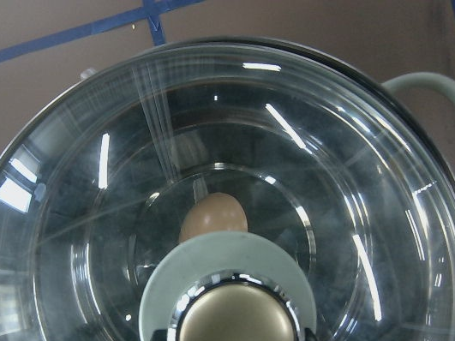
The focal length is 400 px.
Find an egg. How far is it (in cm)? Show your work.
Pixel: (218, 213)
Edges: (184, 219), (243, 210)
Size in pixels = √((243 - 184)² + (219 - 210)²) = 60 px
Physical size ≈ 4.1 cm
Depth = focal length · physical size / size in pixels = 400 · 4.1 / 60 = 27.3 cm
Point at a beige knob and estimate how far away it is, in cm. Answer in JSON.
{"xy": [236, 338], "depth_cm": 13.8}
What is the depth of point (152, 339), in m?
0.145
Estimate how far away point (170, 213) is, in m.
0.282
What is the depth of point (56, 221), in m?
0.221
